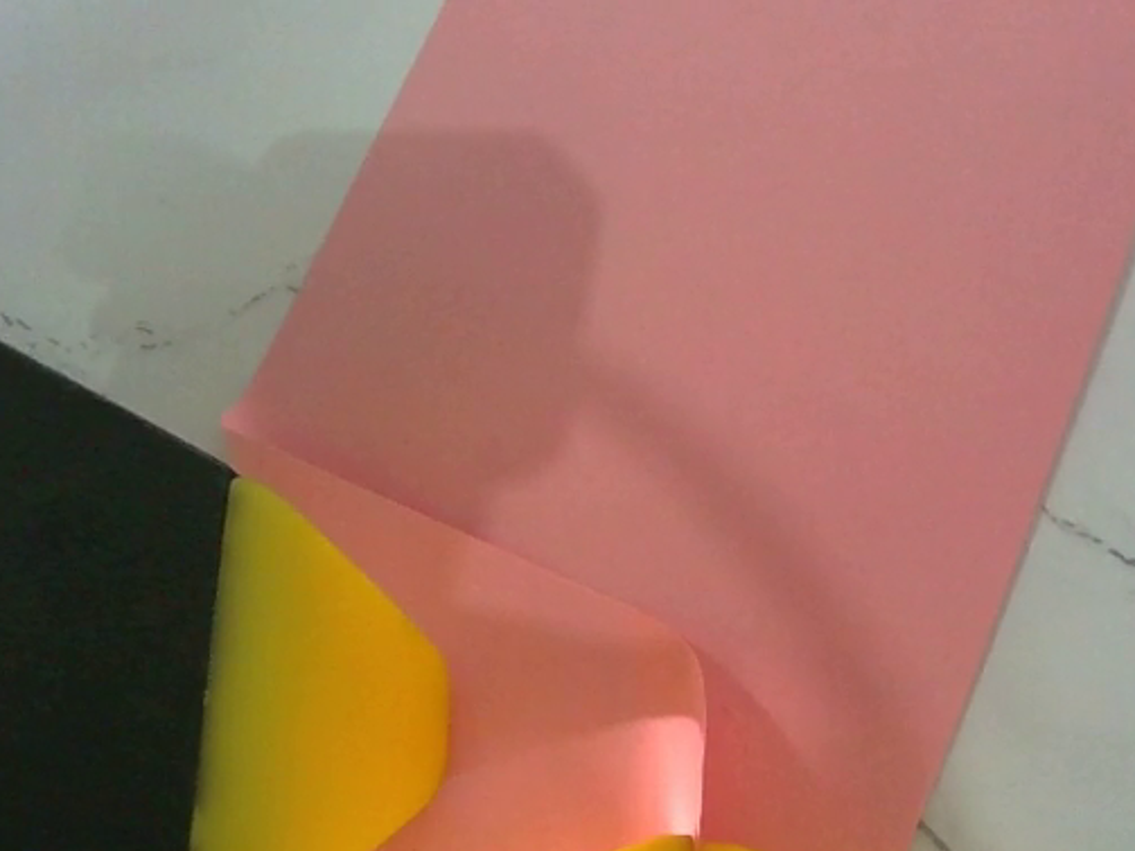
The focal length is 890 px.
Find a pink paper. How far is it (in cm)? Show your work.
Pixel: (707, 301)
Edges: (351, 192), (1057, 451)
Size in pixels = √((1057 - 351)² + (451 - 192)²) = 752 px
Actual size ≈ 9.8 cm
Depth = focal length × actual size / size in pixels = 890 × 9.8 / 752 = 11.6 cm
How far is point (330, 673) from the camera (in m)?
0.072
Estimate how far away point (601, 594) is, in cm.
10.4
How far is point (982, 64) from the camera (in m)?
0.111
